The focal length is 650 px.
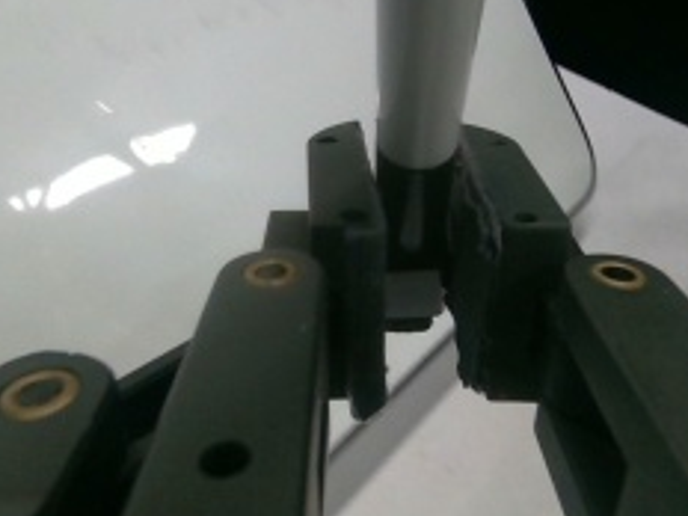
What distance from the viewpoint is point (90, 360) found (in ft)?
0.222

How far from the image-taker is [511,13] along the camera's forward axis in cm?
33.2

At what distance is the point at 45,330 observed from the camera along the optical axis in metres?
0.162

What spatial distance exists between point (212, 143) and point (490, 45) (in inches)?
6.76

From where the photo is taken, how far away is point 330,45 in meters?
0.244

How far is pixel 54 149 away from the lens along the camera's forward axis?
0.173 m

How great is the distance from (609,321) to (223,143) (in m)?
0.157

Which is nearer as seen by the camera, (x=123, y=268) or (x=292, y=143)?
(x=123, y=268)

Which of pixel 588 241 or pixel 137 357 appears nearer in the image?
pixel 137 357

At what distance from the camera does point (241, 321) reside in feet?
0.233

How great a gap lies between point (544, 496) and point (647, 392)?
20.5 cm

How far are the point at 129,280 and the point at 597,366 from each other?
139 mm

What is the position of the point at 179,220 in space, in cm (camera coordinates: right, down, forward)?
(-4.8, -1.1, 19.1)

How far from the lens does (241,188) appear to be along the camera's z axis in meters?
0.206

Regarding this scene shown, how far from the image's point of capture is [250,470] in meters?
0.053

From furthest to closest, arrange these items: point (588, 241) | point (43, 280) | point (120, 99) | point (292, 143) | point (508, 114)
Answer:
point (588, 241) > point (508, 114) > point (292, 143) > point (120, 99) > point (43, 280)

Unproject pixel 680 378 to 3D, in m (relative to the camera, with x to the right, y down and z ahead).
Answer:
(0.033, 0.012, 0.062)

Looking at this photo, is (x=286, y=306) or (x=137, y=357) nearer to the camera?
(x=286, y=306)

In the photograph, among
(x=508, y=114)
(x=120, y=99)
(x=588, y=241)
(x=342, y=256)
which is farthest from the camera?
(x=588, y=241)

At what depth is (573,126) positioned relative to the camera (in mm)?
348

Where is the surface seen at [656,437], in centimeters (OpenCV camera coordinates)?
(2.8, 1.6, 5.6)

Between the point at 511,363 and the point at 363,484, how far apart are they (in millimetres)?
159

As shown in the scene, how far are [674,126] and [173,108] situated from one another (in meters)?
0.434
